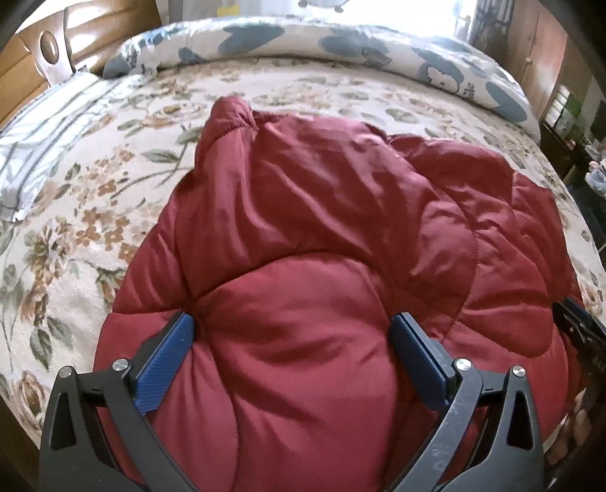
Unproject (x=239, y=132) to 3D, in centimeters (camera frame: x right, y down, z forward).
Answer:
(-3.6, -8.0, 14.5)

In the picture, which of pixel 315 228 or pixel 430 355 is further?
pixel 315 228

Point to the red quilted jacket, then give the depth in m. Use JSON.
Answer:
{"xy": [341, 235], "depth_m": 0.118}

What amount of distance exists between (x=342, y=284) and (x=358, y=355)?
0.034 metres

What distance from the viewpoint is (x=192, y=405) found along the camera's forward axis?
7.7 cm

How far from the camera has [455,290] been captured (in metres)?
0.104

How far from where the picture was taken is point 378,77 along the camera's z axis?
533mm

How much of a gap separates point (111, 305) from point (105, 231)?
0.342 ft

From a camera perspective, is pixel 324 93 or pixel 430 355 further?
pixel 324 93

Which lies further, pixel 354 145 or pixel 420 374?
pixel 354 145

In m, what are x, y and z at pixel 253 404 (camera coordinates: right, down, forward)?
(-0.016, 0.067, 0.083)

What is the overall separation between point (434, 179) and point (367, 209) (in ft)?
0.245

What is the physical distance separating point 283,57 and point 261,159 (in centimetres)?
73.1

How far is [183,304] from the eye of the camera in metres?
0.111

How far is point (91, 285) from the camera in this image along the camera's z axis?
176 millimetres

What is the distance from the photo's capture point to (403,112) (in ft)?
1.299

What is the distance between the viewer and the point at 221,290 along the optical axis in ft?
0.344

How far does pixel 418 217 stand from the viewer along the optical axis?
122 mm
